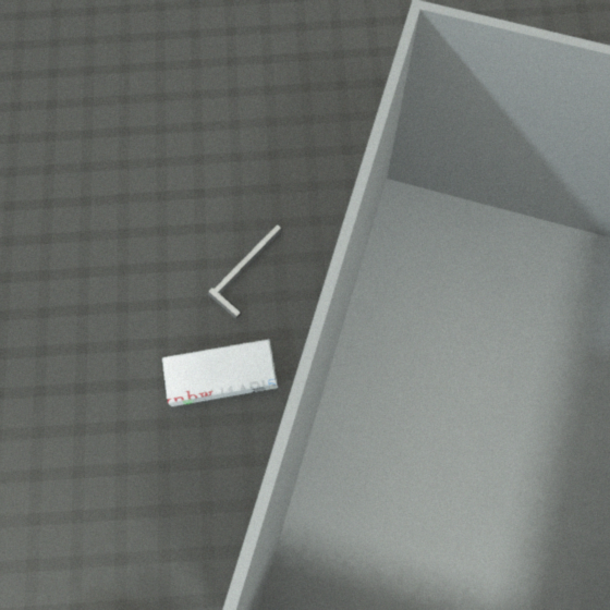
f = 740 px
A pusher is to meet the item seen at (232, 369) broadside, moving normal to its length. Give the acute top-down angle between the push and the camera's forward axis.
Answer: 10 degrees
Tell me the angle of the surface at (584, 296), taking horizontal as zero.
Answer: 0 degrees
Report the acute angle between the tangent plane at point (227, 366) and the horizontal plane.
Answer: 0 degrees
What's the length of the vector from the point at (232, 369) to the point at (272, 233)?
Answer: 4 in
